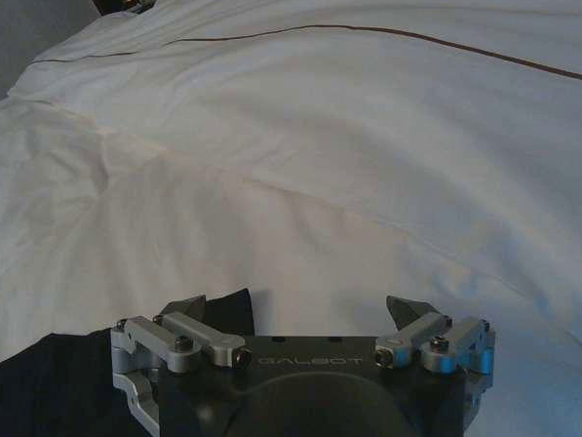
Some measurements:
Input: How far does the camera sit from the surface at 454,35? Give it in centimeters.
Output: Approx. 33.4 cm
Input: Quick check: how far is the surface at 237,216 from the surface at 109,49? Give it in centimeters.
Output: Approx. 59.2 cm
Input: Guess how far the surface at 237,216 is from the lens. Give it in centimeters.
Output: Approx. 37.0 cm
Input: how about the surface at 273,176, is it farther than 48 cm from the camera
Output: No
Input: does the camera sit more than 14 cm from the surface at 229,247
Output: Yes
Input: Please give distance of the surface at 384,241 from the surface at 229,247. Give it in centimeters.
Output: Approx. 13.7 cm
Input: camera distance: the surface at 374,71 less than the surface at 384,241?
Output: No
